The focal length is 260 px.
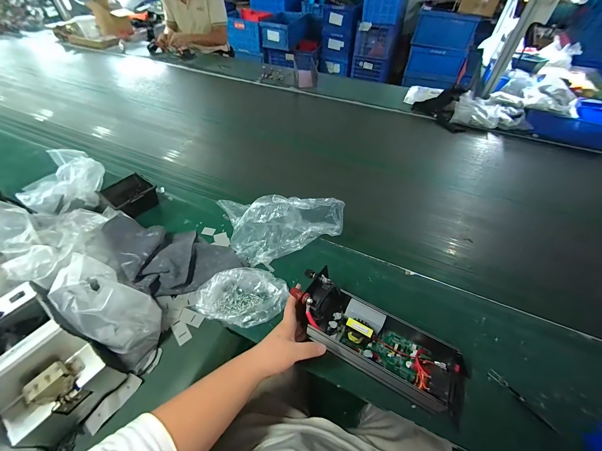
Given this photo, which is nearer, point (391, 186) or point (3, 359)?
point (3, 359)

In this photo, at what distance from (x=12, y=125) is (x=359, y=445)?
1.746 metres

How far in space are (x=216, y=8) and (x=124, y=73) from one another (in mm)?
832

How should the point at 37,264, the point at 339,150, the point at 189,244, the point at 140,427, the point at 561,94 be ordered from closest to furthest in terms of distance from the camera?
the point at 140,427, the point at 37,264, the point at 189,244, the point at 561,94, the point at 339,150

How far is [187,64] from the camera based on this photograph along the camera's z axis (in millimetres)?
1673

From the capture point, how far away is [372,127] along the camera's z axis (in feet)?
4.447

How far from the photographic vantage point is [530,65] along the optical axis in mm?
1199

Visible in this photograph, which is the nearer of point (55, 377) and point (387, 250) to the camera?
point (55, 377)

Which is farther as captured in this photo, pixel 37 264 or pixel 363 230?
pixel 363 230

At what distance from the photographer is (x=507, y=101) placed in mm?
1117

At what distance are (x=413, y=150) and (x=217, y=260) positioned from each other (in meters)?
1.104

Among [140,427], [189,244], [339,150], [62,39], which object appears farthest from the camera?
[62,39]

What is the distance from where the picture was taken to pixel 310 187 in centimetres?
162.1

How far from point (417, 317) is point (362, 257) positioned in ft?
0.561

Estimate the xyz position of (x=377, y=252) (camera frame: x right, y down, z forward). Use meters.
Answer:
(0.426, 0.149, 1.448)

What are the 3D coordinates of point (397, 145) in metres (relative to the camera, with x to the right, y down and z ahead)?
(0.489, -0.404, 1.328)

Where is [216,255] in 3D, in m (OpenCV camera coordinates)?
(-0.202, 0.071, 0.625)

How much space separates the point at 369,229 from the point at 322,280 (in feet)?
3.496

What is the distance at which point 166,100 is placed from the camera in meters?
1.415

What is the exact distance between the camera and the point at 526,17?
3.554 feet

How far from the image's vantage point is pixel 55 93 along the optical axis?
1454mm

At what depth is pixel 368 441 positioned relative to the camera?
50.0cm

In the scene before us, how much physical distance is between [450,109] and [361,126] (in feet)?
1.330
